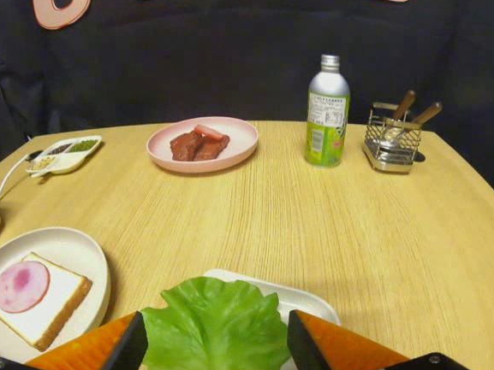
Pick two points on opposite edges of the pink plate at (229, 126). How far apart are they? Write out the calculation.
True span ≈ 20.0 cm
Opposite edges: (147, 150), (257, 139)
Apparent span = √((257 − 147)² + (150 − 139)²) = 111 px
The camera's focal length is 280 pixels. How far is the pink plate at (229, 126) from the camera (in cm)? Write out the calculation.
Depth = focal length × true span / apparent span = 280 × 20.0 / 111 = 50.5 cm
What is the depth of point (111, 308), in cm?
23.8
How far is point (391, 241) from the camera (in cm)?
27.4
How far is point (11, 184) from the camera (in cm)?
47.9
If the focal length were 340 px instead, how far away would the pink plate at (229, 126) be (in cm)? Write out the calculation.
Depth = focal length × true span / apparent span = 340 × 20.0 / 111 = 61.3 cm
